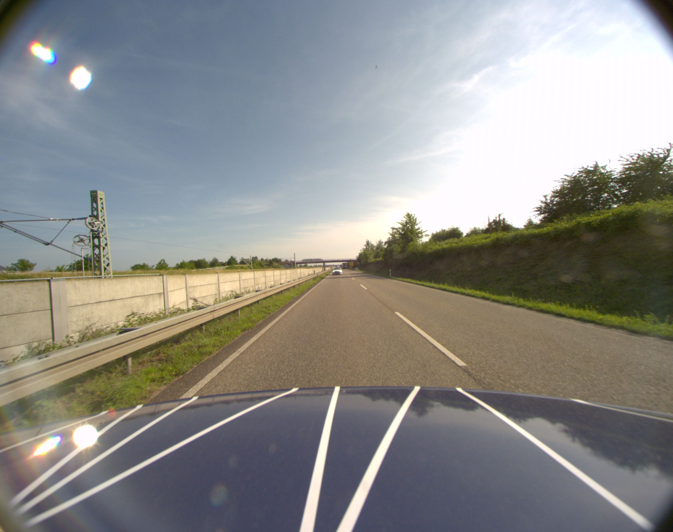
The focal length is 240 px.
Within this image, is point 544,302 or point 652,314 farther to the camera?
point 544,302

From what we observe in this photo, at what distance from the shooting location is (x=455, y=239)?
4745 centimetres

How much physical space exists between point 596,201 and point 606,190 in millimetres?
1252

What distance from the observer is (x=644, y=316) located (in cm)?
642

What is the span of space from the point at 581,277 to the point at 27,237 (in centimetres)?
2489

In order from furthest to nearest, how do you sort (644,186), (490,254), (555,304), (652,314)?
(644,186) > (490,254) > (555,304) > (652,314)

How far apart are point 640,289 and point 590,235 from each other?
5554 mm

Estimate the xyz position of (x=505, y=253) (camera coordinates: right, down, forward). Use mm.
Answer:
(11414, -1039, 16036)

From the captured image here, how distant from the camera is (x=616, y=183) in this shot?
25.9 meters

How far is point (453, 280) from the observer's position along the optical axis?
18.1 meters

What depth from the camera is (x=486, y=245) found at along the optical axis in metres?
19.4

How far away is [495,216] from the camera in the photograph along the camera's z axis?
53.4 meters

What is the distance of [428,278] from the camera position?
2286 centimetres

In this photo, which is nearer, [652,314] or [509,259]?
[652,314]

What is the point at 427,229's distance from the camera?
3760cm

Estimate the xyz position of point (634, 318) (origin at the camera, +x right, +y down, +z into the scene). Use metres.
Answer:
(8.25, 1.39, 6.57)

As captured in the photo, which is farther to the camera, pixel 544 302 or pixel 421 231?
pixel 421 231

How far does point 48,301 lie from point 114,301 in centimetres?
234

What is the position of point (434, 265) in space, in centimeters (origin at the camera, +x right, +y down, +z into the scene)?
(1050, -34, 2574)

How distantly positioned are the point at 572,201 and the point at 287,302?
37.0 meters

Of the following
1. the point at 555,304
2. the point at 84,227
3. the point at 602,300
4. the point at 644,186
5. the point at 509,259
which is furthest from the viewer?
the point at 644,186

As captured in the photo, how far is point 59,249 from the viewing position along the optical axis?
11.6 metres

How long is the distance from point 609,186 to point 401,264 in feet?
78.0
